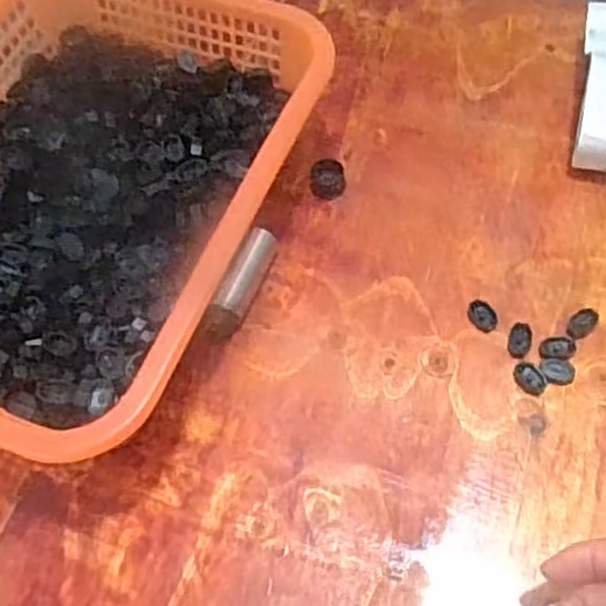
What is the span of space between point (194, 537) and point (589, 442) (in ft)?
0.79

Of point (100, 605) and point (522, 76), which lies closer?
point (100, 605)

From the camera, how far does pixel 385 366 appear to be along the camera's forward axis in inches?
18.88

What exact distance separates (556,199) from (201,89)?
0.880 ft

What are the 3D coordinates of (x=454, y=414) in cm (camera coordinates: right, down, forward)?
(9.4, 6.9, 46.1)

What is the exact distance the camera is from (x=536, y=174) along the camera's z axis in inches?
21.48

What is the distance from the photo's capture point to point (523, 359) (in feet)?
1.55

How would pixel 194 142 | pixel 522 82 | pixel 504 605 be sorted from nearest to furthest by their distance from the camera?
pixel 504 605 → pixel 194 142 → pixel 522 82

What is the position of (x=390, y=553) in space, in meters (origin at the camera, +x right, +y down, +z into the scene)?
(0.049, 0.142, 0.424)

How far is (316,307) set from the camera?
50.6 cm

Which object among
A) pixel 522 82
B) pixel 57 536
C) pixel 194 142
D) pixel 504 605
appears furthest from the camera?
pixel 522 82

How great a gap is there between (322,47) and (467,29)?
0.18 metres

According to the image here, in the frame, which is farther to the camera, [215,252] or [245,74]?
[245,74]

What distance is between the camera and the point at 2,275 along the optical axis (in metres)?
0.50

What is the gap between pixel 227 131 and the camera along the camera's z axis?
21.02 inches

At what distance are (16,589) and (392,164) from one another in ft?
1.22

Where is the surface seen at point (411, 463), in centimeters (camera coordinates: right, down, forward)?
(6.5, 9.6, 44.8)

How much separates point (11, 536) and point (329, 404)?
202 millimetres

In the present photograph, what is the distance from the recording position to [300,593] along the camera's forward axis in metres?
0.42

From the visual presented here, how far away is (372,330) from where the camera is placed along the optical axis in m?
0.49

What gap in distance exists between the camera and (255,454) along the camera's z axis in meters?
0.46

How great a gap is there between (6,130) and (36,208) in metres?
0.06

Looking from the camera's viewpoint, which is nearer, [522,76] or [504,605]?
[504,605]
